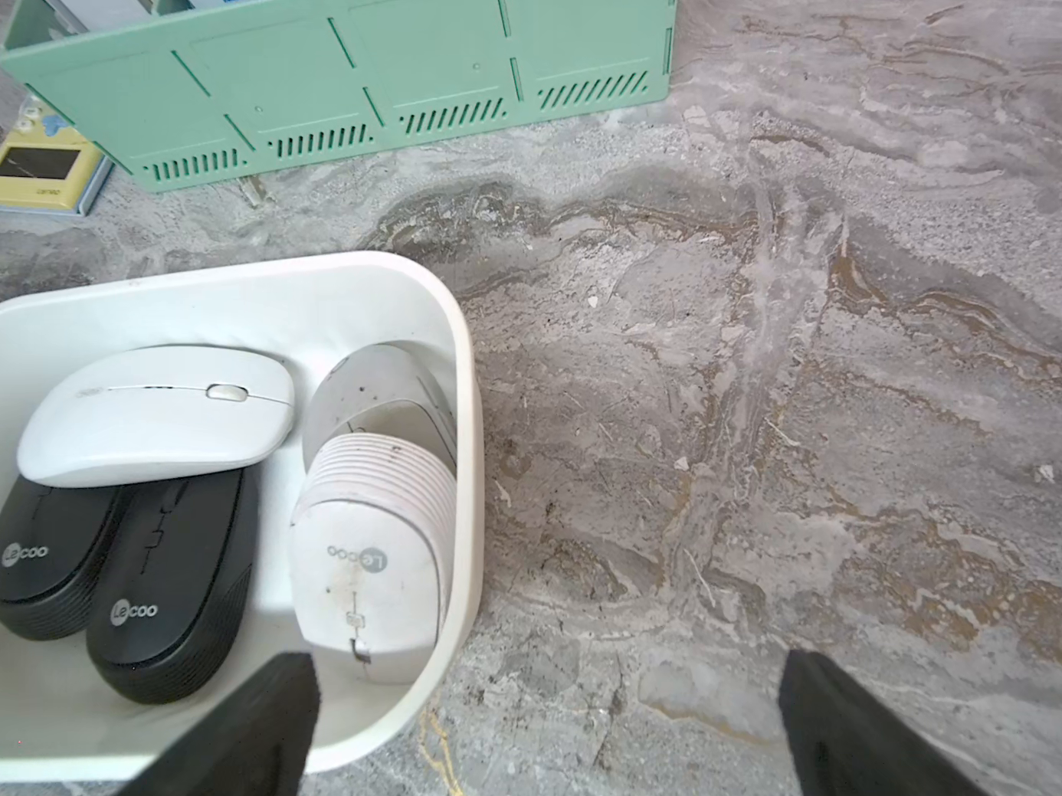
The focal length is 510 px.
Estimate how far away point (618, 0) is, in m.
0.24
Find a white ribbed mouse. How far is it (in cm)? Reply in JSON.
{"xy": [370, 570], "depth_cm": 17.3}
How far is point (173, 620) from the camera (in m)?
0.20
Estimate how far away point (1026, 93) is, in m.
0.27
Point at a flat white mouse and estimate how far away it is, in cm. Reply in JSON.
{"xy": [158, 415], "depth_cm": 22.3}
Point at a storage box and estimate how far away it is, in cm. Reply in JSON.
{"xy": [467, 378], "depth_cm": 18.3}
